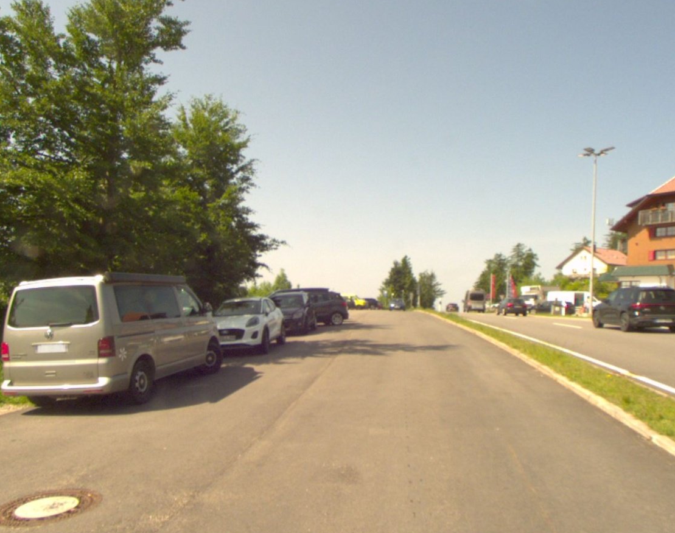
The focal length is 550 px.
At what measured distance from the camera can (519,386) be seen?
9.45 meters

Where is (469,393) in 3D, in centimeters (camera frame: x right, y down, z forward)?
(207, 206, 893)

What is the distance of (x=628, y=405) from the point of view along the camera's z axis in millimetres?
7429

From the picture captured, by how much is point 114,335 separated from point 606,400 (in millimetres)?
6922

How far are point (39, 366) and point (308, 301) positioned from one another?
640 inches

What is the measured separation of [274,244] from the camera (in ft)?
80.5

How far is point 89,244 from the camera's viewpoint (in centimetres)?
1182

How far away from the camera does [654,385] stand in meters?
9.21

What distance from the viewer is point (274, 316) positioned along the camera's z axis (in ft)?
53.4

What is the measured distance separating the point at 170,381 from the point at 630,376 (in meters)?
8.69

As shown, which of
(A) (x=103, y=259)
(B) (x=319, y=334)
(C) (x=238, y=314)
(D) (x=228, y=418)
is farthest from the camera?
(B) (x=319, y=334)

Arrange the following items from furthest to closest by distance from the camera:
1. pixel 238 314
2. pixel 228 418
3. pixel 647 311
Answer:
pixel 647 311
pixel 238 314
pixel 228 418

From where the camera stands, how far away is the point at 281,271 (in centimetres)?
6776

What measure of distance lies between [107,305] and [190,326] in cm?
260

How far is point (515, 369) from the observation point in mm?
11533

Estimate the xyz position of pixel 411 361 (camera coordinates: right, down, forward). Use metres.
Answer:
(1.65, 2.23, 12.86)

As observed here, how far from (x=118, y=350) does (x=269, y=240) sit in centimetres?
1577

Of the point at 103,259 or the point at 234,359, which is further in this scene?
the point at 234,359

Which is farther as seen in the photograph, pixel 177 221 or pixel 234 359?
pixel 177 221

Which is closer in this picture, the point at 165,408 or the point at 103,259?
the point at 165,408

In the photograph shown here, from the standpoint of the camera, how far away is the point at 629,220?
73988 mm

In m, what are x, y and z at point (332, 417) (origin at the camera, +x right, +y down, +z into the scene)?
(-0.11, 2.06, 7.39)

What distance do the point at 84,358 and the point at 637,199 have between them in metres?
80.5
